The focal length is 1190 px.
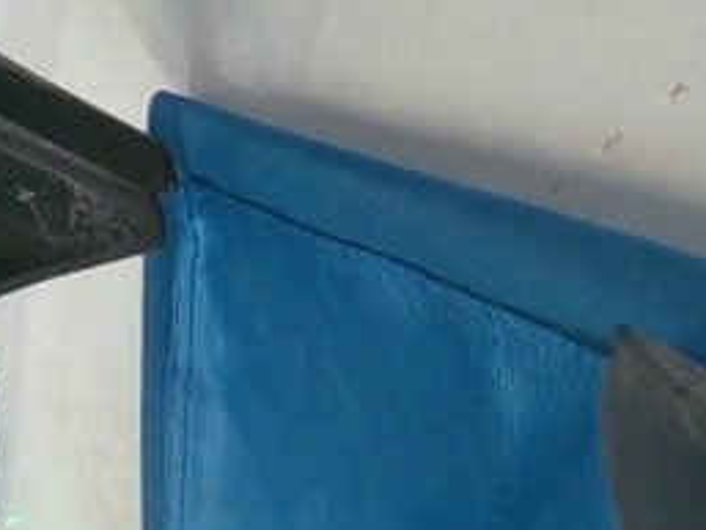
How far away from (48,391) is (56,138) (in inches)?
7.80

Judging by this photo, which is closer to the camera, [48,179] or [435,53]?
[435,53]

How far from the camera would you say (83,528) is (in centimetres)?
43.2

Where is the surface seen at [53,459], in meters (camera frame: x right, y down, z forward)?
(-0.116, 0.075, 0.454)

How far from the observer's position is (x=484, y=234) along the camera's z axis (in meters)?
0.198

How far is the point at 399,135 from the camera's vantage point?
0.229 meters

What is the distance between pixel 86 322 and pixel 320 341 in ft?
0.578

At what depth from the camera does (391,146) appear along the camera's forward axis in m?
0.232

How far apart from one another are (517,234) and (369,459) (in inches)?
2.56

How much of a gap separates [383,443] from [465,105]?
0.067 metres

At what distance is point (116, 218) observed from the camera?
0.856 ft

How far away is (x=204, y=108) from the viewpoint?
281mm

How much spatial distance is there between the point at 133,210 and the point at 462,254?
0.090 metres

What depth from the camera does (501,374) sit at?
19.9cm

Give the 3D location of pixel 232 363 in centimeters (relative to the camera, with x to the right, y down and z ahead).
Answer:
(-2.9, 2.3, 27.7)

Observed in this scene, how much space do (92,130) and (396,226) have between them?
95 mm

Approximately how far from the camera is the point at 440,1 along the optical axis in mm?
213

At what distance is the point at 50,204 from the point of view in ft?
0.842

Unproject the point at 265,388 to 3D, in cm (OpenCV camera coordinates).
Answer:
(-2.0, 2.8, 26.8)
